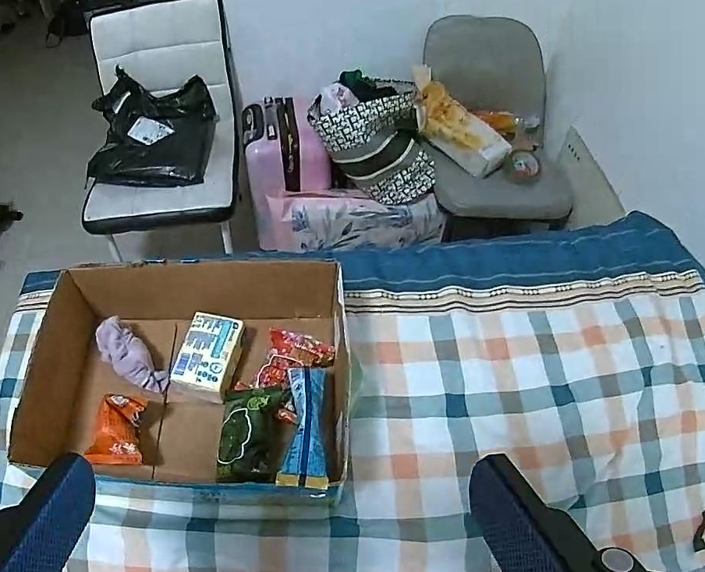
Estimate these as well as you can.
Query: Do you think the spot at pixel x=230, y=26 or the spot at pixel x=5, y=385 is closer to the camera?
Result: the spot at pixel x=5, y=385
Query: Quick one: depth of the spot at pixel x=228, y=21? Use m.
Result: approximately 1.22 m
Query: The spot at pixel x=186, y=47 is how far from the camera? Use m.
Result: approximately 1.22 m
Query: What's the extra depth of the spot at pixel x=125, y=9 beyond the spot at pixel x=666, y=365? Use m.
Result: approximately 0.54 m
Query: What's the z-distance of the spot at pixel x=549, y=178 from the camera? Use m.
Result: approximately 1.30 m
Query: distance the spot at pixel x=228, y=21 and the spot at pixel x=5, y=385
Use m.
Result: approximately 1.16 m
